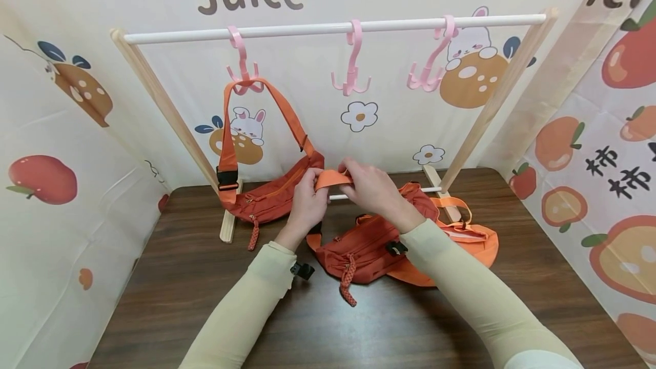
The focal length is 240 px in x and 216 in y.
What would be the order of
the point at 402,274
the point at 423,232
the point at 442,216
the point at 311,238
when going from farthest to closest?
the point at 442,216, the point at 311,238, the point at 402,274, the point at 423,232

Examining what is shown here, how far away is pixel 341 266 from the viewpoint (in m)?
0.53

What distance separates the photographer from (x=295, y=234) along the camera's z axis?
0.42m

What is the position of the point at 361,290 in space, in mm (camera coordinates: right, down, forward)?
(72, 253, 511)

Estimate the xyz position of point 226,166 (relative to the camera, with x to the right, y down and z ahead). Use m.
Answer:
(-0.205, -0.042, 0.481)

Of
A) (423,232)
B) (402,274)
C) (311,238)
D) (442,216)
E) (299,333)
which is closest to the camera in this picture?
(423,232)

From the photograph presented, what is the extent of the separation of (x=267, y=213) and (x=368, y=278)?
0.973 feet

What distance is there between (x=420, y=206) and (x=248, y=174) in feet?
1.59

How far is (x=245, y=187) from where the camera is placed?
755 mm

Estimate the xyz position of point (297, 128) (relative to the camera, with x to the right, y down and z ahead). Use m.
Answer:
(-0.064, -0.133, 0.504)

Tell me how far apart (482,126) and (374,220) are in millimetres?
314

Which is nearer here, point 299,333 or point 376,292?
point 299,333

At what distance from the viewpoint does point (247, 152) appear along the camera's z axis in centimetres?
60.5

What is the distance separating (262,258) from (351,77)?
1.195 feet

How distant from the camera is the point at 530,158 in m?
0.60

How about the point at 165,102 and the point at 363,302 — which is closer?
the point at 165,102

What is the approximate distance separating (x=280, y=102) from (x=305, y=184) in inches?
6.80

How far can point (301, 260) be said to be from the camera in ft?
1.80

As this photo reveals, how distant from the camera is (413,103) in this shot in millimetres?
544

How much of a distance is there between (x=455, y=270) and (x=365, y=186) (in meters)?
0.20

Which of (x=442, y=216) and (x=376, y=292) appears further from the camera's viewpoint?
(x=442, y=216)

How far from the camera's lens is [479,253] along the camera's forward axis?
0.56 metres

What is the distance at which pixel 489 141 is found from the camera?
0.66 meters
